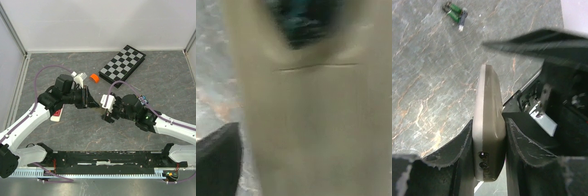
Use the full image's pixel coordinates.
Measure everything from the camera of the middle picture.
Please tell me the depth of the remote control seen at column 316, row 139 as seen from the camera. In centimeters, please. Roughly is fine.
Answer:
12 cm.
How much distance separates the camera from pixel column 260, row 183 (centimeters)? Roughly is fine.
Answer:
13 cm.
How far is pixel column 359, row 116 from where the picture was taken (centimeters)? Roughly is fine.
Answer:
12 cm.
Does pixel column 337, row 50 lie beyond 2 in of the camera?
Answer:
Yes.
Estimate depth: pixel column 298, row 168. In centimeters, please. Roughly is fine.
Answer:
13 cm.
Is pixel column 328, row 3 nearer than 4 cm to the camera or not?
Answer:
No.
